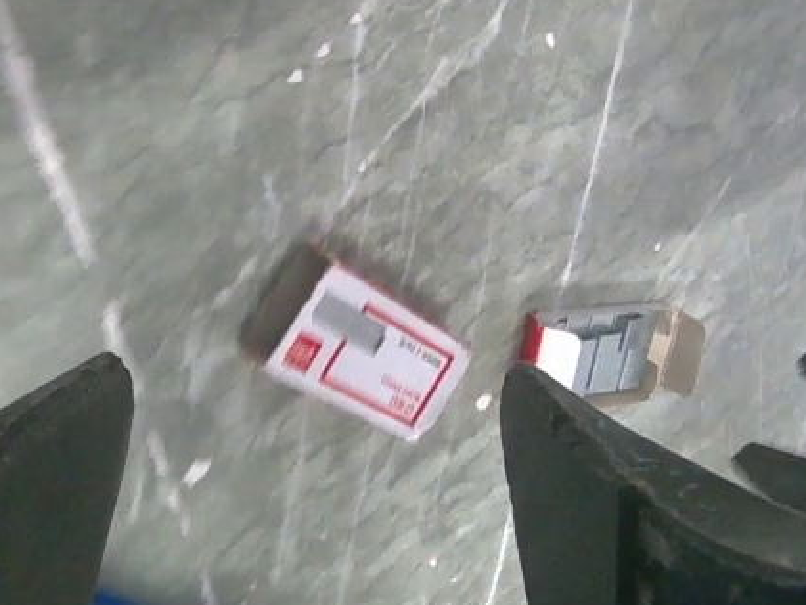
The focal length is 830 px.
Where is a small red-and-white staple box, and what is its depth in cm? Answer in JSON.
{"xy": [334, 337], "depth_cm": 24.2}
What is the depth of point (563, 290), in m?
0.311
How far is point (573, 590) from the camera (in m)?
0.101
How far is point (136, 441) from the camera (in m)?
0.238
